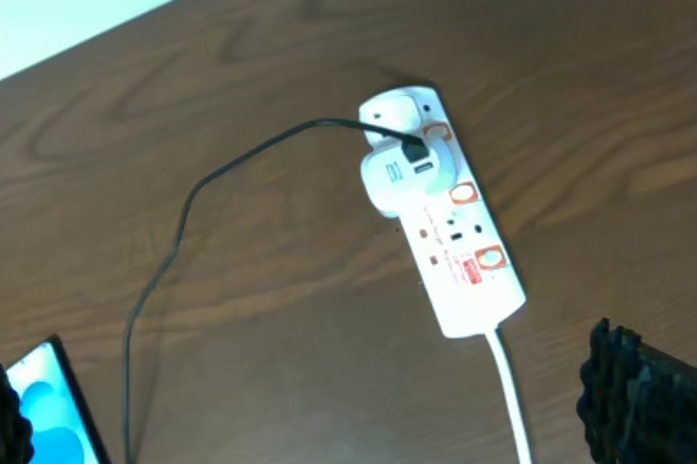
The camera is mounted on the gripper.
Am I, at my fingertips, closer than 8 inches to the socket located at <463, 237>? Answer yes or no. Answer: No
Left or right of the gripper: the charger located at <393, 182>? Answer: Right
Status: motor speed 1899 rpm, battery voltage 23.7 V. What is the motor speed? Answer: The motor speed is 1899 rpm.
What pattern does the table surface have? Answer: It has a wavy wood grain pattern.
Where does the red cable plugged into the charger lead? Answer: The cable plugged into the charger is black, not red, and it runs down towards the lower left.
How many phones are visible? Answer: Just one.
